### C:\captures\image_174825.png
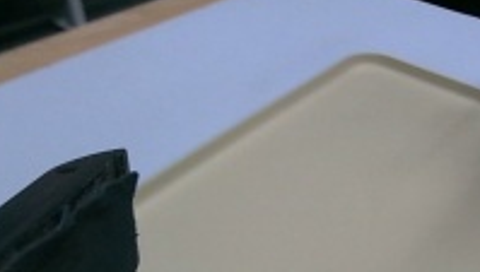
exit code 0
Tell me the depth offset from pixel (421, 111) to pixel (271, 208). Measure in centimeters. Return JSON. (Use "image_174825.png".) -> {"result_cm": -8.9}
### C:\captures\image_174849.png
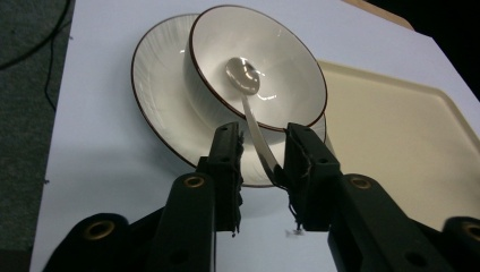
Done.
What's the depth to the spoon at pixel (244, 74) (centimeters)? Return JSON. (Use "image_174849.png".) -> {"result_cm": 20.5}
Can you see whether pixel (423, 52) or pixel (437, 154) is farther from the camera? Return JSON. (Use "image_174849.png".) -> {"result": "pixel (423, 52)"}
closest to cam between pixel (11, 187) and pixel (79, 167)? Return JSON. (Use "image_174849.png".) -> {"result": "pixel (79, 167)"}
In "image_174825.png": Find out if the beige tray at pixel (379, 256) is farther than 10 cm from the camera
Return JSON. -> {"result": true}
